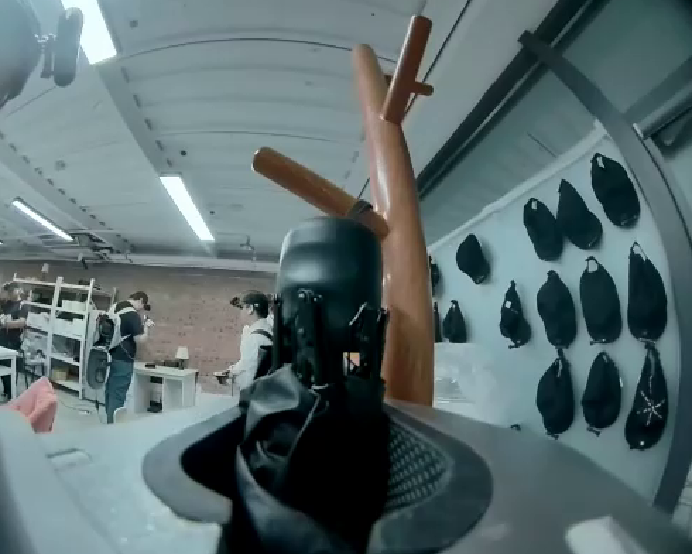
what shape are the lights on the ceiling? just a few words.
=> long, thin rectangles
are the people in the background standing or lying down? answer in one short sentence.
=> the people in the background are standing.
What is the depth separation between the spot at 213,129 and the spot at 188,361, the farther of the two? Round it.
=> 138 centimetres.
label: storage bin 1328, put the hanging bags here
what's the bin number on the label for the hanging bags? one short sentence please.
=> the label says bin 1328.
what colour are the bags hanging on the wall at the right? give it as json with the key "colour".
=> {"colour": "black"}
